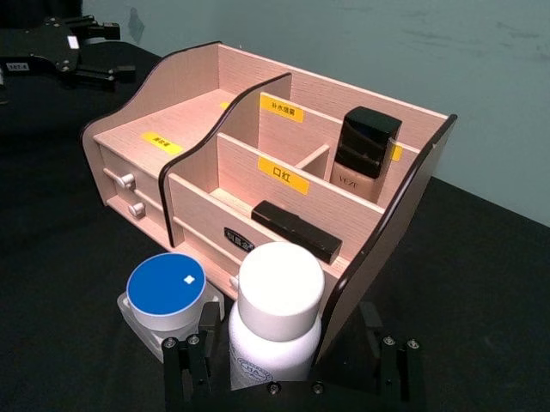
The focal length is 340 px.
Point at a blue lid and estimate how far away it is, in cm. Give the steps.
Position in the image: (167, 282)
Edge pixels: (127, 284), (204, 284)
Size in pixels = 204 − 127 = 77 px
True size ≈ 5.3 cm
Depth = focal length × true size ÷ size in pixels = 340 × 5.3 ÷ 77 = 23.4 cm
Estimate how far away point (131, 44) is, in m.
0.81
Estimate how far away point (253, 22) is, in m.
0.55
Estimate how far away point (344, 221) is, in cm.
25.3
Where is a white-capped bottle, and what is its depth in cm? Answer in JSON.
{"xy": [273, 318], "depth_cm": 12.7}
